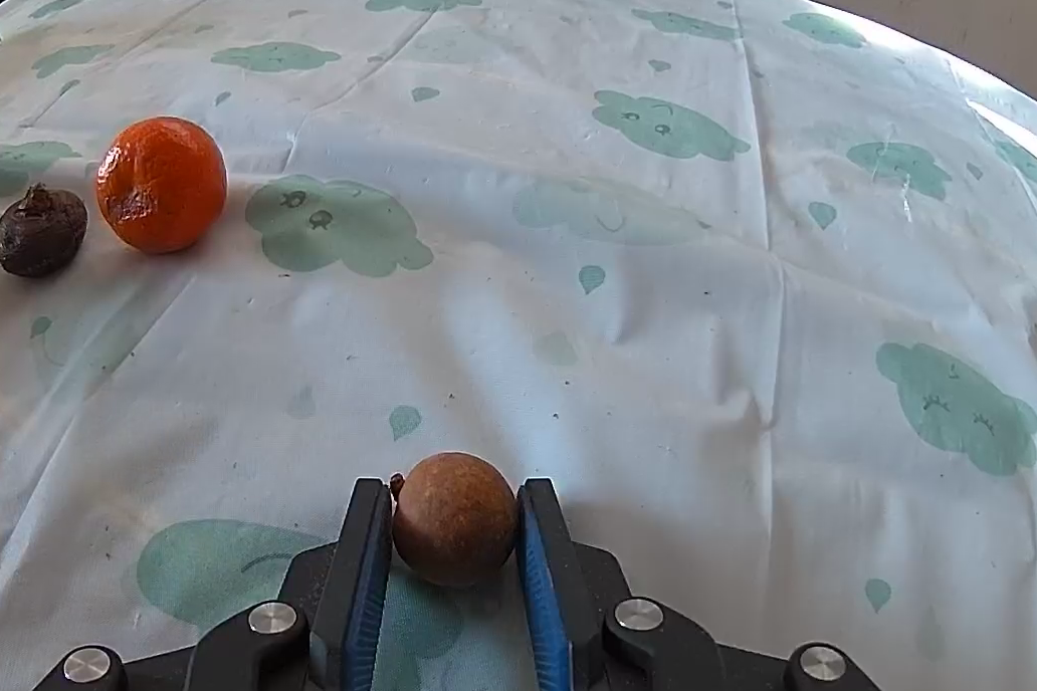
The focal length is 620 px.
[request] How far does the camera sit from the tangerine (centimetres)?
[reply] Around 16.2cm.
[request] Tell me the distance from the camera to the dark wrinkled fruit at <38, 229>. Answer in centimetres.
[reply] Around 17.0cm.
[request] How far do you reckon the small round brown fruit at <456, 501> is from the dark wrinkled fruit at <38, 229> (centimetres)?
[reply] Around 16.4cm.
